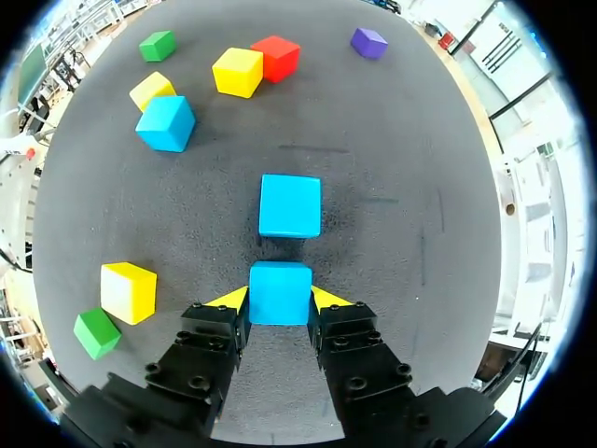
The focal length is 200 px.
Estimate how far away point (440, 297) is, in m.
0.129
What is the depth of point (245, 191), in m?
0.125
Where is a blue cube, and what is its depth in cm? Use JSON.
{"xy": [280, 285], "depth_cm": 8.8}
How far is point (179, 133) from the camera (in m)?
0.112
